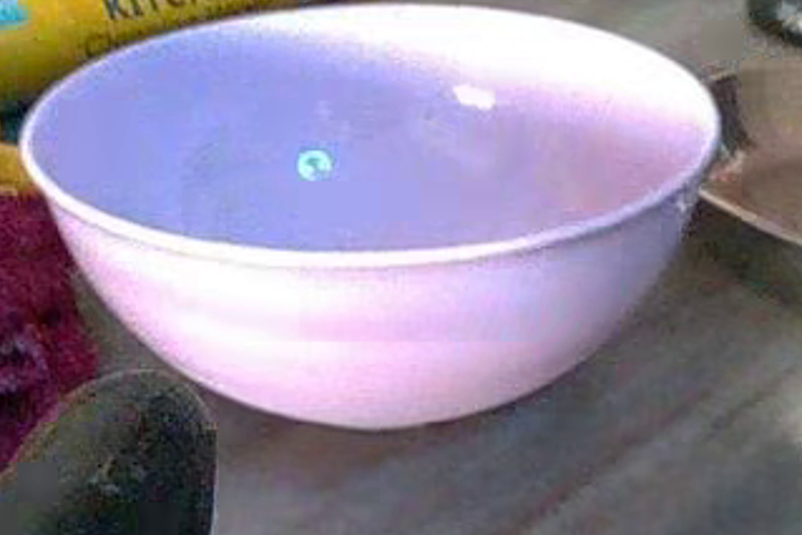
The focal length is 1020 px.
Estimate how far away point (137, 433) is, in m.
0.083
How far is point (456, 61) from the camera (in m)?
0.266
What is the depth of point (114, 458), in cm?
7.8
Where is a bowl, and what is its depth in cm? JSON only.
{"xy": [370, 194], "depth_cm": 25.8}
